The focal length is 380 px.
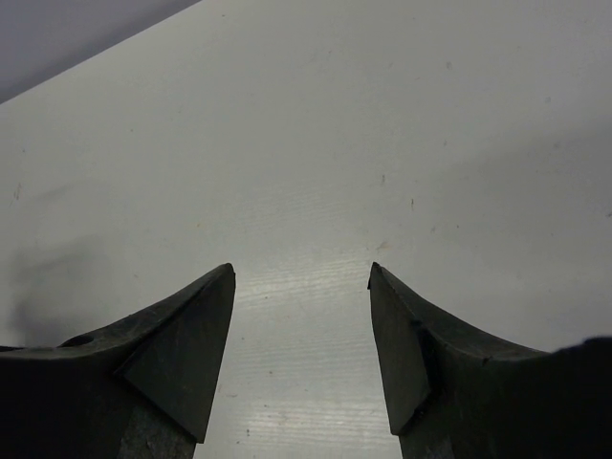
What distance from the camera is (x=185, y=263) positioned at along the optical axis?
0.43m

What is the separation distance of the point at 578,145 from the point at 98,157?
0.56m

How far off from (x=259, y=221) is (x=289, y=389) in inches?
6.69

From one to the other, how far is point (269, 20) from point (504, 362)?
47.5 centimetres

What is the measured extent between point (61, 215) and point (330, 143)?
1.343ft

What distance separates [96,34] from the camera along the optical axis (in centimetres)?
52.4

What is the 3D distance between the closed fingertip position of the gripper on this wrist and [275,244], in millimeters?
240

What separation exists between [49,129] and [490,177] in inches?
24.55

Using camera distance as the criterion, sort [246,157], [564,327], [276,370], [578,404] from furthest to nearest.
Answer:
[246,157]
[276,370]
[564,327]
[578,404]

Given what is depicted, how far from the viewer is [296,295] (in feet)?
1.21

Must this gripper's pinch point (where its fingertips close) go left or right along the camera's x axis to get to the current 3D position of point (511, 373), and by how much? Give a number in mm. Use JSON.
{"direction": "right", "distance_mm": 30}

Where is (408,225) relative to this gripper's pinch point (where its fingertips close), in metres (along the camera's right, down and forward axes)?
(0.091, -0.021, 0.188)

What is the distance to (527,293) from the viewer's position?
29.3 centimetres

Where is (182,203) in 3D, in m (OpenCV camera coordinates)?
(-0.156, -0.029, 0.445)

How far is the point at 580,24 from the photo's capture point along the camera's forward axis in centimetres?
30.8

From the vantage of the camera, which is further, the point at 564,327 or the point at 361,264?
the point at 361,264

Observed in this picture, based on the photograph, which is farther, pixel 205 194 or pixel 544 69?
pixel 205 194

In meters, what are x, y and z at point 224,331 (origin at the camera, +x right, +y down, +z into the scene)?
(-0.032, 0.037, 0.134)

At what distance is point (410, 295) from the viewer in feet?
0.37

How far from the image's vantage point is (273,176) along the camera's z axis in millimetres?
401

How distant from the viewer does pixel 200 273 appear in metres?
0.42

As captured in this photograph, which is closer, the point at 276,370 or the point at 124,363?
the point at 124,363

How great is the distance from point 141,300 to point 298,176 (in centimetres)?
24.4

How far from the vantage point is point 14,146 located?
60.3cm

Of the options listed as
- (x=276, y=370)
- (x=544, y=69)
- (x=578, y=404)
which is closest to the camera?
(x=578, y=404)

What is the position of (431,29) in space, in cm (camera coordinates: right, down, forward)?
(11.3, -19.0, 35.7)

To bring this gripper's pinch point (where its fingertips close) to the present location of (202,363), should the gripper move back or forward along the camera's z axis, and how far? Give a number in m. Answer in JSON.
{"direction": "back", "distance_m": 0.040}
